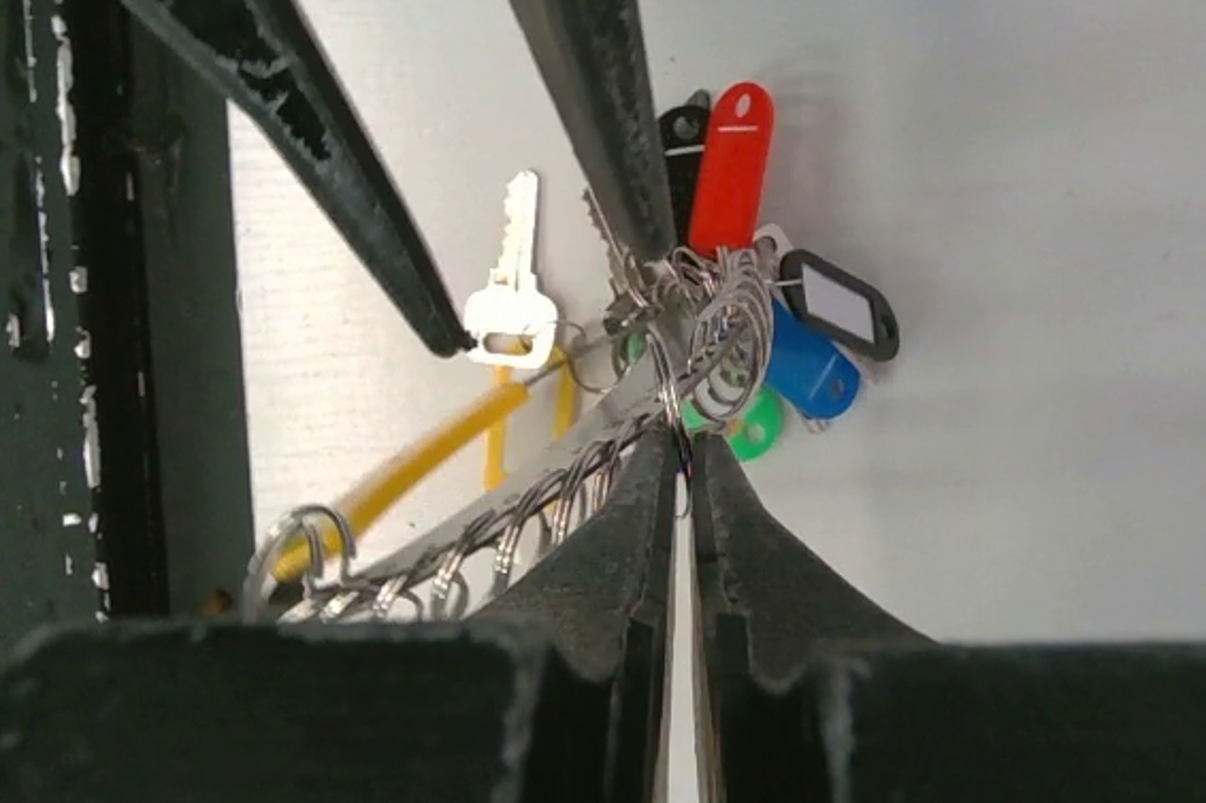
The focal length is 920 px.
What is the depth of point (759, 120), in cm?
21.9
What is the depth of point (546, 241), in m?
0.25
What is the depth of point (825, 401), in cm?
24.1
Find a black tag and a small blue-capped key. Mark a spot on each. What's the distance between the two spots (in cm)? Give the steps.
Black tag: at (840, 307), depth ≈ 24.1 cm
Small blue-capped key: at (815, 378), depth ≈ 23.7 cm
Gap across the image ≈ 2.0 cm
Depth gap = 24.1 − 23.7 = 0.4 cm
Straight-line distance = √(gap across the image² + depth gap²) = √(2.0² + 0.4²) = 2.0 cm
